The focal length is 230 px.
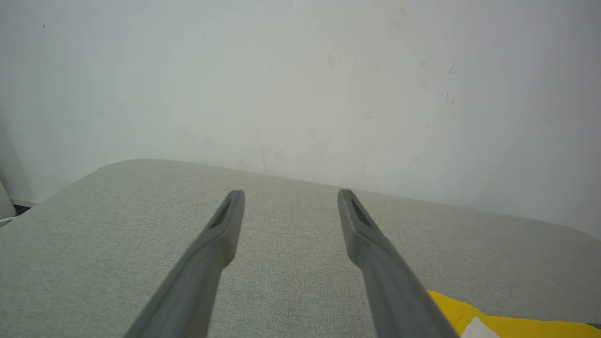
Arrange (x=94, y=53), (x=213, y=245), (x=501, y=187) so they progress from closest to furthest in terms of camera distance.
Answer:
(x=213, y=245) → (x=94, y=53) → (x=501, y=187)

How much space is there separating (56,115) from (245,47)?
0.533 metres

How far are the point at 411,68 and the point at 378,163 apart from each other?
233mm

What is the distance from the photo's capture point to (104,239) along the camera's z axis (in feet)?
0.844

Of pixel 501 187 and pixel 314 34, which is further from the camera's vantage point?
pixel 501 187

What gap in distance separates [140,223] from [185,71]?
1.180 feet

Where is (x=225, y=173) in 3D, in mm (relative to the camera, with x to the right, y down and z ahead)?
(-141, 22, 447)

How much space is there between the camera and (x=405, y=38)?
18.28 inches

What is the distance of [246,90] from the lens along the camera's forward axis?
1.717 feet

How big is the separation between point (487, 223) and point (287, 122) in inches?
17.47

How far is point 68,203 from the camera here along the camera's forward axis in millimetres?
314

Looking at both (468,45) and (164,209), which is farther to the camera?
(468,45)

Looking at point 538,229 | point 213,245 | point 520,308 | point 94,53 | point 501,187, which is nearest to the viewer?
point 213,245

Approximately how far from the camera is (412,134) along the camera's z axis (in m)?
0.557

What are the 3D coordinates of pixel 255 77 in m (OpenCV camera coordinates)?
(-0.095, -0.187, 0.511)

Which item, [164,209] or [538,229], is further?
[538,229]

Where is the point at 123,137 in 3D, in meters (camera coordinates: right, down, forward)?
(-0.452, -0.065, 0.593)

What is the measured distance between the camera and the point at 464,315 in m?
0.208

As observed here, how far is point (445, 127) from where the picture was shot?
0.546m

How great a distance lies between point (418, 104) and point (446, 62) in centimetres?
9.9

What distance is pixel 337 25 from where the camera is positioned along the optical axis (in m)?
0.458

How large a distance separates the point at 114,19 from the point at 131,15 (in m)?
0.041

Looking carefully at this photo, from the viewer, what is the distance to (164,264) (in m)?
0.235
